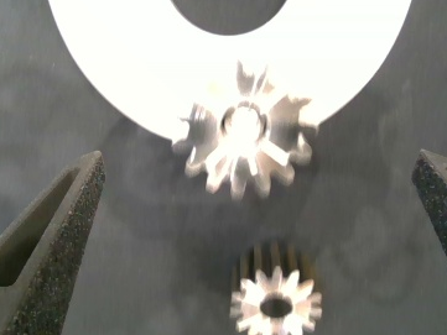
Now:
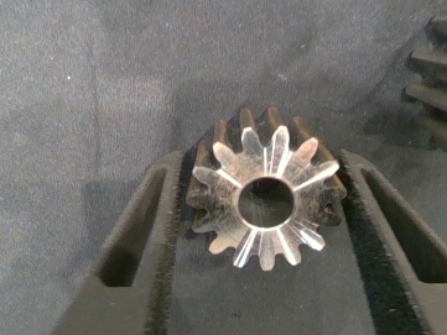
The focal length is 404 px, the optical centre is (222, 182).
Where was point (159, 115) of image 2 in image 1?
[221, 230]
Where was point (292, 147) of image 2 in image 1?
[298, 280]
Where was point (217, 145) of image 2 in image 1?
[259, 272]
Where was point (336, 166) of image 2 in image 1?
[320, 296]
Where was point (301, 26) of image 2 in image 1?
[320, 204]
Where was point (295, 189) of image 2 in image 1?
[294, 303]
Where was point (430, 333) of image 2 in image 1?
on the gripper
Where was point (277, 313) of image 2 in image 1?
out of view
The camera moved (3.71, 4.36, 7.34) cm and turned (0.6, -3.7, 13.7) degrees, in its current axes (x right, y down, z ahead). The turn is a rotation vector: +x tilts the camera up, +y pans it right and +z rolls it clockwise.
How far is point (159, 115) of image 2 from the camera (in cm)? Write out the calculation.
Same point in image 1: (221, 230)
Lens distortion: small
Without the rotation = (221, 230) rotated by (-0.6, 3.7, -13.7) degrees = (259, 230)
Parallax in y = 230 - 115 = 115 px
Pixels from centre = 230 - 182 = 48 px
Depth = (focal length * move down - pixels from centre * move ahead) / parallax = (404 * 4.36 - 48 * 7.34) / 115 = (1761.44 - 352.32) / 115 = 1409.12 / 115 = 12.3 cm
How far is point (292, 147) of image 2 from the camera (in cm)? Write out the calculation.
Same point in image 1: (298, 280)
Lens distortion: small
Without the rotation = (298, 280) rotated by (-0.6, 3.7, -13.7) degrees = (347, 262)
Parallax in y = 262 - 147 = 115 px
Pixels from centre = 262 - 182 = 80 px
Depth = (focal length * move down - pixels from centre * move ahead) / parallax = (404 * 4.36 - 80 * 7.34) / 115 = (1761.44 - 587.2) / 115 = 1174.24 / 115 = 10.2 cm
